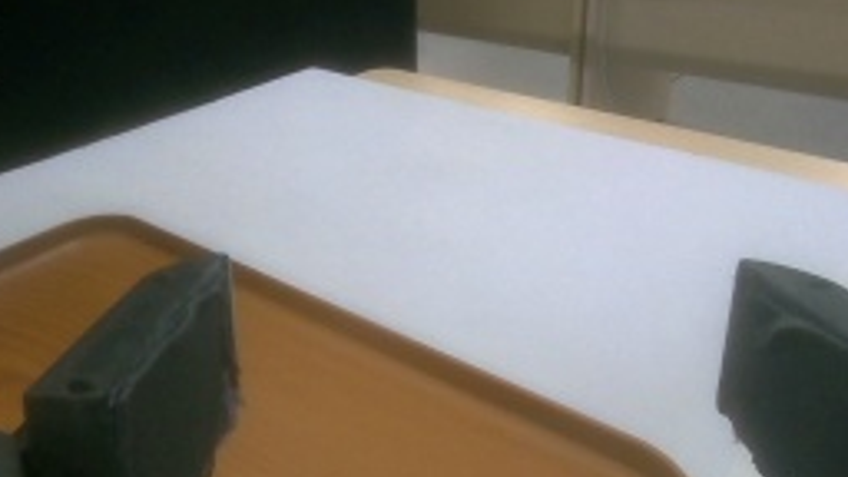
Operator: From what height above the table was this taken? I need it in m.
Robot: The camera is at 0.204 metres.
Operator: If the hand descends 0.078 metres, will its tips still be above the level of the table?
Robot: Yes
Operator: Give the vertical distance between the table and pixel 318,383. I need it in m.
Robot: It's 0.000 metres up.
